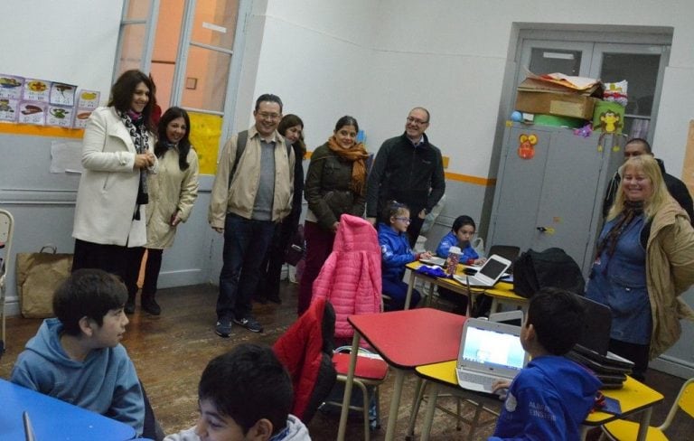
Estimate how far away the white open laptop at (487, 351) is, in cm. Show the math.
Endpoints: (490, 320), (490, 393)
Actual size ≈ 28.1 cm
Apparent size = 393 - 320 = 73 px
Focal length ≈ 700 px
Depth = focal length × actual size / apparent size = 700 × 28.1 / 73 = 269.5 cm
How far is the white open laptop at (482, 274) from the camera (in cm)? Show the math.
Endpoints: (463, 285), (509, 260)
Actual size ≈ 33.5 cm
Apparent size = √((509 - 463)² + (285 - 260)²) = 52 px
Depth = focal length × actual size / apparent size = 700 × 33.5 / 52 = 451.0 cm
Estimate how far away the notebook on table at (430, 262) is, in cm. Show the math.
Endpoints: (419, 259), (445, 262)
Actual size ≈ 18.3 cm
Apparent size = √((445 - 419)² + (262 - 259)²) = 26 px
Depth = focal length × actual size / apparent size = 700 × 18.3 / 26 = 492.7 cm
